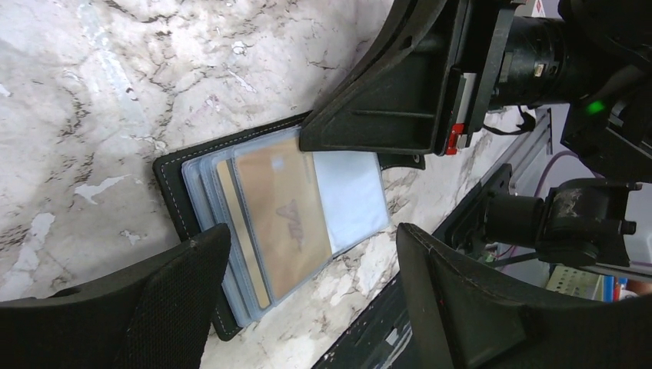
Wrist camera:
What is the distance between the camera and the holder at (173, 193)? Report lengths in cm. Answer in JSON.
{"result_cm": 15.4}
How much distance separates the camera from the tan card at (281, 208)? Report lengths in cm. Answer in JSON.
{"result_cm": 19.2}
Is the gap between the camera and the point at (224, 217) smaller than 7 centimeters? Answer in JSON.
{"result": false}
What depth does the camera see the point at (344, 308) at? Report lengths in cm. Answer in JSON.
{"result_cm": 26.0}
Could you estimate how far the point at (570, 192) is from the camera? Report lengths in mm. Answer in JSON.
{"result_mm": 351}
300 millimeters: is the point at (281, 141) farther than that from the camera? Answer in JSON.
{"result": false}
